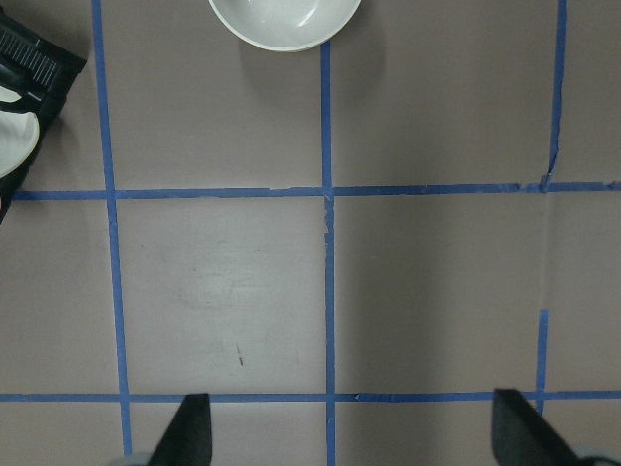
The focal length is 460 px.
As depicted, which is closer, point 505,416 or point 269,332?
point 505,416

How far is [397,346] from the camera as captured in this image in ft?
1.713

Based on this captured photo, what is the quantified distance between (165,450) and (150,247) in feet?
1.409

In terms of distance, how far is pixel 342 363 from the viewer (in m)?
0.527

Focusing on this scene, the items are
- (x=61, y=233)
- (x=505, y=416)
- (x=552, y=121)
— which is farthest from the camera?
(x=61, y=233)

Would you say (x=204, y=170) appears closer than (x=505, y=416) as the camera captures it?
No

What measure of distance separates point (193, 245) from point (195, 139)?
11.7 cm

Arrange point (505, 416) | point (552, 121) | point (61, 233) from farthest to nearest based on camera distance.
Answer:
1. point (61, 233)
2. point (552, 121)
3. point (505, 416)

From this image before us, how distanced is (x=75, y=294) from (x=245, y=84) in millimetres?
304

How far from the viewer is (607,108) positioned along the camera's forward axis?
0.480 metres

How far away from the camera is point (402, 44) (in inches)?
18.84

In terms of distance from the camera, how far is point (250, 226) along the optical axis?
1.668ft

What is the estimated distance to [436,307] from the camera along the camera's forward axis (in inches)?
20.24

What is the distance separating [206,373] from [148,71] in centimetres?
34.2

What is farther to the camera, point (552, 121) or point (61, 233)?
point (61, 233)

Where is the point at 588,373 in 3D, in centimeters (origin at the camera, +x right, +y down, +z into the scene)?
(31.7, 16.0, 51.9)

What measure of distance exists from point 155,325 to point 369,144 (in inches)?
12.40

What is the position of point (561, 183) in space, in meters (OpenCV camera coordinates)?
(0.268, -0.053, 0.491)

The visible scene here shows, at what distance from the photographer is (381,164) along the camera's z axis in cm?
49.5

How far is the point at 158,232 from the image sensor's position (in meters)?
0.513

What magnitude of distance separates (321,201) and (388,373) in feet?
0.698

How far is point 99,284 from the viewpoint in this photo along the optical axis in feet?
1.714

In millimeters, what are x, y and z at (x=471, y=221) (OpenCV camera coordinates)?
(176, -13, 499)
